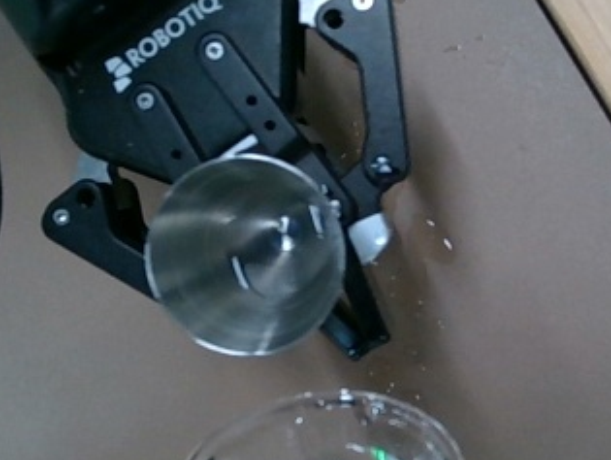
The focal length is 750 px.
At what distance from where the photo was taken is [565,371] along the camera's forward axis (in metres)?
0.284

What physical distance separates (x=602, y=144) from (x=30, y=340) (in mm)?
288

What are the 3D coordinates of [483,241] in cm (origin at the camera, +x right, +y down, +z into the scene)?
(7.2, 0.5, 29.8)

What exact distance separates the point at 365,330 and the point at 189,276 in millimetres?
70

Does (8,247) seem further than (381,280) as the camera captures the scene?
Yes

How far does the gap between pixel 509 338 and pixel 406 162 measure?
0.130 metres

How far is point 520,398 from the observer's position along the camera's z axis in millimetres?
291

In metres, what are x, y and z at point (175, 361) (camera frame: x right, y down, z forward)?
(-0.059, 0.061, 0.356)

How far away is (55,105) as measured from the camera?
38.7 centimetres

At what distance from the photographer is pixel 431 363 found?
1.005 ft

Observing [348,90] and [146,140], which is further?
[348,90]

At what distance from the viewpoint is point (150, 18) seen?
20.1 centimetres

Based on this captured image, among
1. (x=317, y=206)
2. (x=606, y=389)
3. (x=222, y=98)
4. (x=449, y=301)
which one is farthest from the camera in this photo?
(x=449, y=301)

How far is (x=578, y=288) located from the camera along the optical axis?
11.12 inches

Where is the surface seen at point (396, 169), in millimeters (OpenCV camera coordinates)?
(24, -16, 194)

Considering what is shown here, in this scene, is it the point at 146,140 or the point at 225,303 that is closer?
the point at 225,303

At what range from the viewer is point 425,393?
307mm

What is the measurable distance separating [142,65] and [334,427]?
107 mm

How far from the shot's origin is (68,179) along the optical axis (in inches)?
15.09

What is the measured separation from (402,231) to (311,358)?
6.9 cm

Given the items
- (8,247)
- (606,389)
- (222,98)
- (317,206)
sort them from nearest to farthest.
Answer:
(317,206), (222,98), (606,389), (8,247)

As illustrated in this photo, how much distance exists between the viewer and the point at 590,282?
28.1 centimetres
